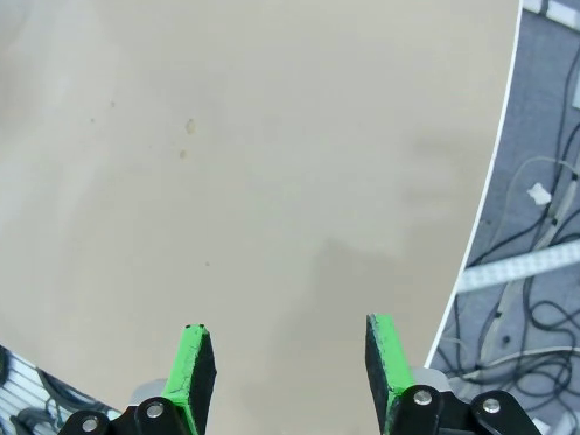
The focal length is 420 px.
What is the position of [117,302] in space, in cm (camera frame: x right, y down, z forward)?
(-15.7, 7.6, 35.7)

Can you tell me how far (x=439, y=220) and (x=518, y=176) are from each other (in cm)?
95.9

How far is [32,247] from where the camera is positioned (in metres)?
0.375

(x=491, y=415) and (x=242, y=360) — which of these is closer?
(x=491, y=415)

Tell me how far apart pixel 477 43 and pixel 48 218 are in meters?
0.400

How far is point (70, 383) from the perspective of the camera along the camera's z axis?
0.389 m

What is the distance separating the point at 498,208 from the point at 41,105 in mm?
1116

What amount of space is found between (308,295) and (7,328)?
1.176ft

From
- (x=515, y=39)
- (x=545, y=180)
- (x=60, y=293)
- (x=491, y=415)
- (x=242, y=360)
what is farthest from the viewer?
(x=545, y=180)

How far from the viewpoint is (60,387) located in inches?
22.27

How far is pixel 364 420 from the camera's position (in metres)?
0.321

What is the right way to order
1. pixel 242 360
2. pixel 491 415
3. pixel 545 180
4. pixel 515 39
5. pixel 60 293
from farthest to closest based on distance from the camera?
1. pixel 545 180
2. pixel 60 293
3. pixel 242 360
4. pixel 515 39
5. pixel 491 415

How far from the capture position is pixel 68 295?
37.1 cm

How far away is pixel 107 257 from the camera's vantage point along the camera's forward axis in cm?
35.3

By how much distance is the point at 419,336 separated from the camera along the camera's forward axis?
0.302m

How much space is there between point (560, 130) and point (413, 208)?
1037 millimetres

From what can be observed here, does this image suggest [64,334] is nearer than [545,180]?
Yes

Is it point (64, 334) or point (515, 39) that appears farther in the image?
point (64, 334)

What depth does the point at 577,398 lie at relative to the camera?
1085 millimetres

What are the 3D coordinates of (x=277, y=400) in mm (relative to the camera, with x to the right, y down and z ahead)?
(-11, 155, 335)

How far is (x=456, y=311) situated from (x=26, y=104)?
3.819 feet

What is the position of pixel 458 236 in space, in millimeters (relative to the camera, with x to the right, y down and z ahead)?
(120, 12, 287)

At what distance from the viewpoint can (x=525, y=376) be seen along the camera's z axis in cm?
112.1
